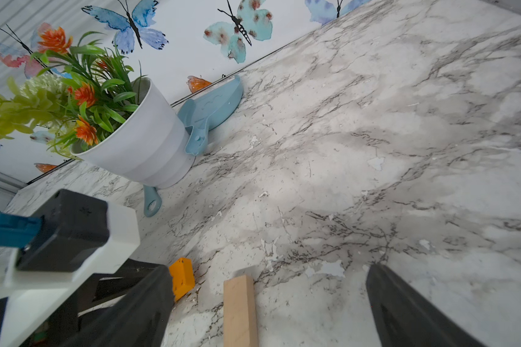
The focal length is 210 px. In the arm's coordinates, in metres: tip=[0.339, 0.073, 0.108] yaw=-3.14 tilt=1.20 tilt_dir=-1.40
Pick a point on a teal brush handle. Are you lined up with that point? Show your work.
Teal brush handle: at (151, 202)
Spot straight below the gripper: (315, 308)
Error right in the image ≈ -0.238 m
Error up in the image ≈ 0.136 m
Image right, in the arm's axes = (cos(yaw), sin(yaw)) = (cos(-3.14), sin(-3.14)) = (-1.000, -0.002)
Image up, in the arm's axes = (-sin(yaw), cos(yaw)) = (0.002, -1.000)
Move = error right × image right + error up × image up = -0.238 × (-1.000, -0.002) + 0.136 × (0.002, -1.000) = (0.238, -0.136) m
New position = tip + move = (0.339, 0.073) + (0.238, -0.136) = (0.577, -0.063) m
Distance to move = √(0.238² + (-0.136)²) = 0.274 m
Lined up (within 0.02 m)? 0.274 ≥ 0.02, so no
